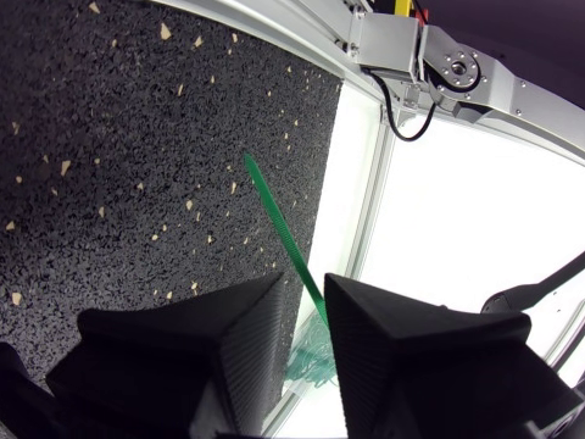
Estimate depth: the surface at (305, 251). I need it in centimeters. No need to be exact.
~34 centimetres.

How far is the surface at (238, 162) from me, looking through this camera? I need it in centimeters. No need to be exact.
~18 centimetres.

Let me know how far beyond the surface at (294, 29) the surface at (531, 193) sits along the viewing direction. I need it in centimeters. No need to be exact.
~36 centimetres.

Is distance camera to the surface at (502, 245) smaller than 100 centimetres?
Yes.

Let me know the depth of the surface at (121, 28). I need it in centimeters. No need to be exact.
~7 centimetres.

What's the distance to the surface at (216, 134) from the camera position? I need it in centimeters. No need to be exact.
~15 centimetres.

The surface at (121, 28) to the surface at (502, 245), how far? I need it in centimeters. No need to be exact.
~79 centimetres.

